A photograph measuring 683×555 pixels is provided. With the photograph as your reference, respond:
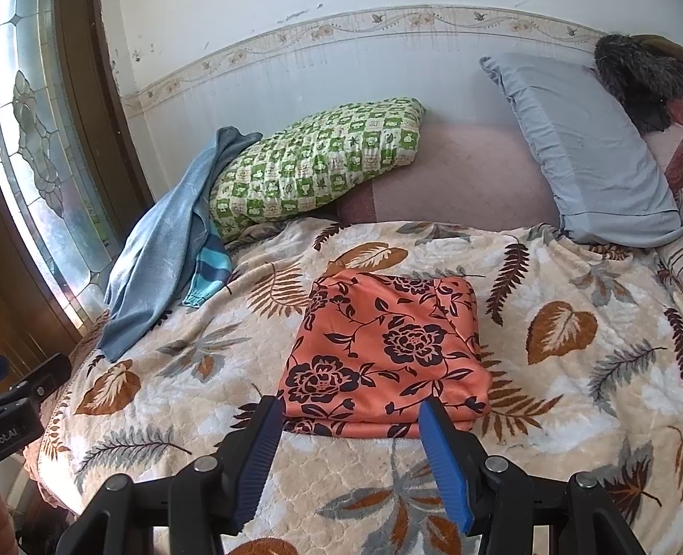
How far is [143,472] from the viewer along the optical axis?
29.2 cm

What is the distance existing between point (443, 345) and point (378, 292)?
14.2 centimetres

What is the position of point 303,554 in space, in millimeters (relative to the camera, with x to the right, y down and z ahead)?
(-38, 259, 214)

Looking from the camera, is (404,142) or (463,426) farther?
(404,142)

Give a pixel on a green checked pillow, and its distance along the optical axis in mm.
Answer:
(321, 160), 654 mm

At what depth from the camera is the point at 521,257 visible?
556 mm

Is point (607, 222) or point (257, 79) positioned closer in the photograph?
point (607, 222)

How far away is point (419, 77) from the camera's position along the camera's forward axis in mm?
800

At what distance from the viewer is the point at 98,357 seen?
48.4 centimetres

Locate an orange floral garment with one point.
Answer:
(389, 351)

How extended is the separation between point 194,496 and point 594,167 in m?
0.767

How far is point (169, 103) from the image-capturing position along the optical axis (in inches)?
38.69

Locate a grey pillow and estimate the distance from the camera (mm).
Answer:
(586, 144), 498 mm

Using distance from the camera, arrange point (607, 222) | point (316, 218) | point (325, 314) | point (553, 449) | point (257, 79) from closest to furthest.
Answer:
point (553, 449) < point (325, 314) < point (607, 222) < point (316, 218) < point (257, 79)

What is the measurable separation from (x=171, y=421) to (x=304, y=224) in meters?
0.501

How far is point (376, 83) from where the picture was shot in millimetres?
841

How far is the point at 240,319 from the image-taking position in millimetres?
527

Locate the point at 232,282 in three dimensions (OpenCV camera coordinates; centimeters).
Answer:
(-21.0, 0.7, 59.2)

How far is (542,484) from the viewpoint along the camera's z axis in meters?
0.064

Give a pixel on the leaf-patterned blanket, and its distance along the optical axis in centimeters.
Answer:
(575,393), 29.1 centimeters

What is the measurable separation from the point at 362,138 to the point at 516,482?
672 millimetres
